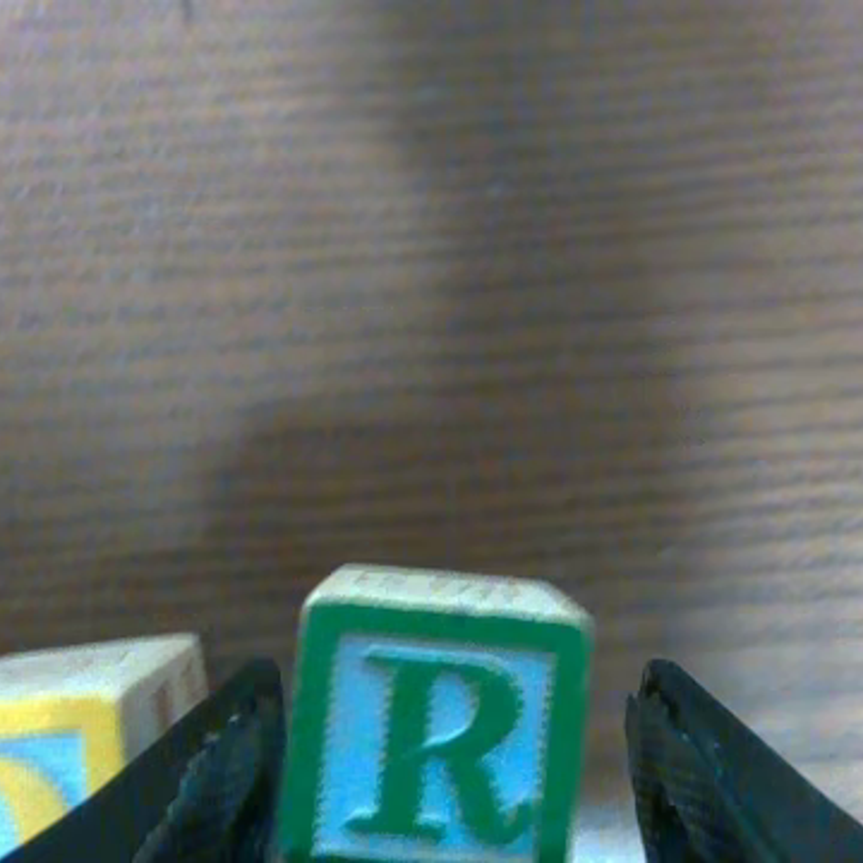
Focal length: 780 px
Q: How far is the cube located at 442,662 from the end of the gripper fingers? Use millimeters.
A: Roughly 19 mm
